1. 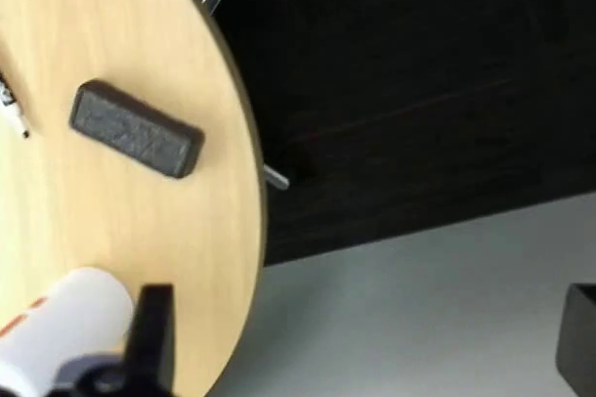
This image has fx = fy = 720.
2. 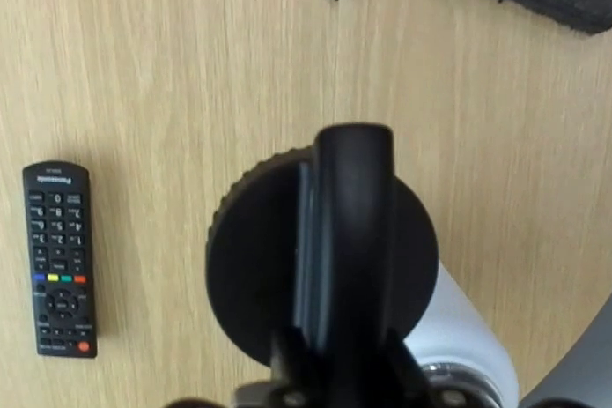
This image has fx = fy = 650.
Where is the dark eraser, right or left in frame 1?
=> left
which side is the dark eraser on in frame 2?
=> right
